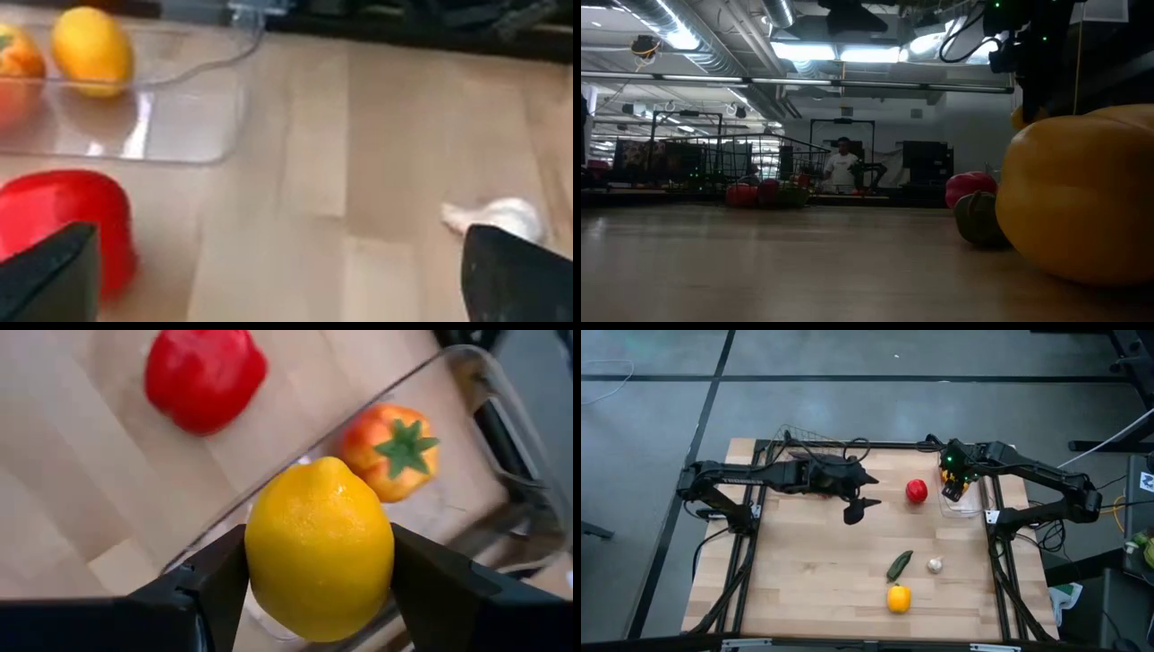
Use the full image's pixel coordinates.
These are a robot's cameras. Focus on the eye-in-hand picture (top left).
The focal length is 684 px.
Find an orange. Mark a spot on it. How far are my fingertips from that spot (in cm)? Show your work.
Where the fingertips would meet: at (288, 254), depth ≈ 11.0 cm
Orange: at (91, 51), depth ≈ 49.2 cm
Ahead = object depth - fingertip depth = 49.2 - 11.0 = 38.2 cm
Right of the fingertips ≈ -10.6 cm
Down from the fingertips ≈ -8.0 cm
Total distance = sqrt(ahead^2 + right^2 + down^2) = sqrt(38.2^2 + (-10.6)^2 + (-8.0)^2) = 40.4 cm
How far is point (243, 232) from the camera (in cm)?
45.0
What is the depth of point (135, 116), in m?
0.51
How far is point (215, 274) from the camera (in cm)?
42.9
